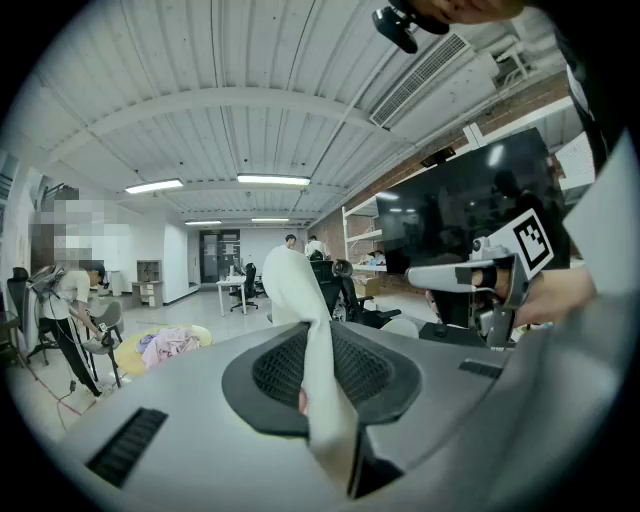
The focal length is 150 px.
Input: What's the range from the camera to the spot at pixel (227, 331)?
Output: Looks like 2.20 m.
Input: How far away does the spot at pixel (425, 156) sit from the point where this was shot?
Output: The camera is 1.51 m from the spot at pixel (425, 156).
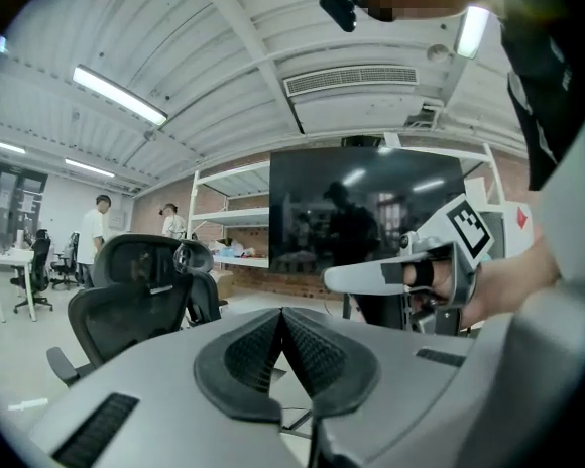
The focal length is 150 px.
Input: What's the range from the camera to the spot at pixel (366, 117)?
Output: Looks like 1.36 m.
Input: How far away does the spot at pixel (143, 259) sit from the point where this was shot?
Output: The camera is 0.32 m from the spot at pixel (143, 259).
